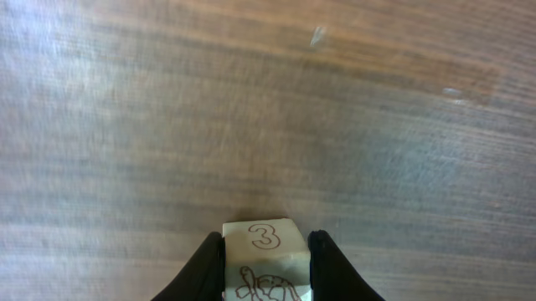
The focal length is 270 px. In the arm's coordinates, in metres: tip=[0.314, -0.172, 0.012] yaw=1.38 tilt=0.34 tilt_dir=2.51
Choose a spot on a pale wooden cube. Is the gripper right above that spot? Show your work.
Pale wooden cube: pixel (266, 251)
Where the gripper would land: (265, 247)
Offset right in the picture: about 0.000 m
Offset up in the picture: about 0.000 m
Picture right, in the arm's axes = (cos(yaw), sin(yaw)) = (cos(1.38), sin(1.38)) = (0.190, 0.982)
Picture up, in the arm's axes = (-sin(yaw), cos(yaw)) = (-0.982, 0.190)
Move = offset right * picture right + offset up * picture up = 0.000 * (0.190, 0.982) + 0.000 * (-0.982, 0.190) = (0.000, 0.000) m
Target = tip + move = (0.314, -0.172) + (0.000, 0.000) = (0.314, -0.172) m
Length of the move = sqrt(0.000^2 + 0.000^2) = 0.000 m
Lined up (within 0.02 m)? 0.000 < 0.02, so yes
